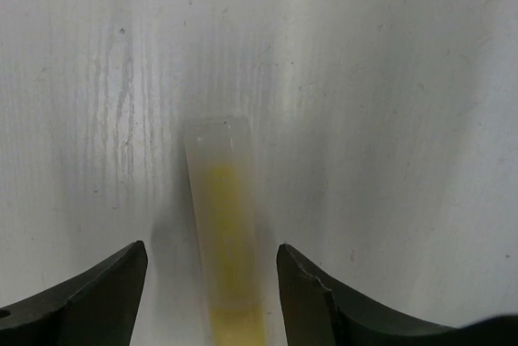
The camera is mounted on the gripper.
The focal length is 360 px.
In a straight line, how far is the yellow marker at x=229, y=261 from the fingertips?
Answer:
0.009 m
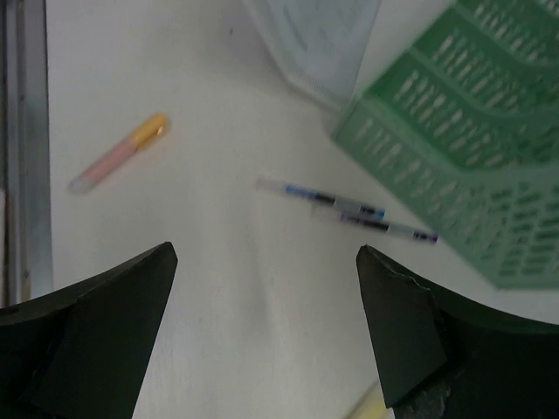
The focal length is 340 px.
In a straight line, how far is the metal rail at x=22, y=131 from the fingertips?
(1) 0.206 m
(2) 0.349 m
Answer:
2
